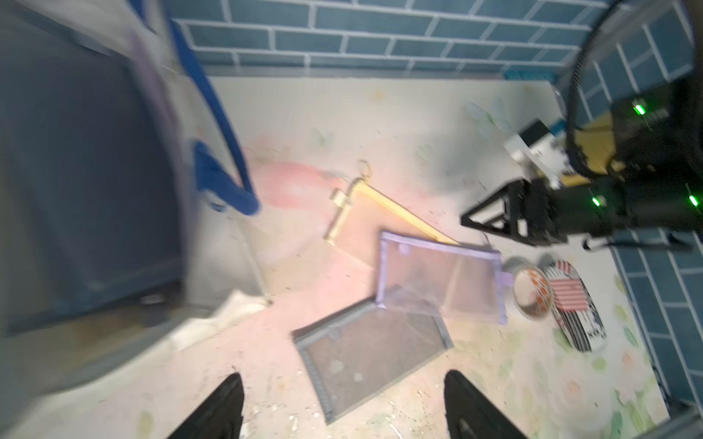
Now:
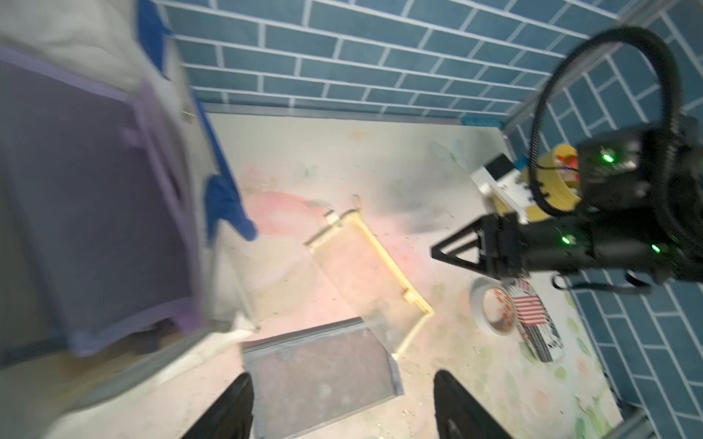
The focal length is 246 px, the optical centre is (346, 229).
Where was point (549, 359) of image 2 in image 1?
[588, 348]
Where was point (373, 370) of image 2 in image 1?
[388, 349]
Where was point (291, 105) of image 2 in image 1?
[307, 64]
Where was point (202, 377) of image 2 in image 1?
[218, 346]
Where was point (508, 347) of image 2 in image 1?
[539, 333]
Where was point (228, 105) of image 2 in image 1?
[239, 68]
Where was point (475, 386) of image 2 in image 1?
[498, 371]
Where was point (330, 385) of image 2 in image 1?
[344, 361]
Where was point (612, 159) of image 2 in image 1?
moved
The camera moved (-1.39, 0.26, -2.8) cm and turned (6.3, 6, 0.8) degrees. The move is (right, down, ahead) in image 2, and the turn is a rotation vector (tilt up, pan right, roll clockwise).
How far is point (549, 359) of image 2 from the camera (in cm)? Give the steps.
Match in image 1: (588, 348)
Lens distortion: small, but non-square pixels can throw off triangulation
Estimated depth: about 47.7 cm
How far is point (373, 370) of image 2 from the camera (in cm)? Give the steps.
Match in image 1: (388, 349)
Lens distortion: small, but non-square pixels can throw off triangulation
Estimated depth: about 38.6 cm
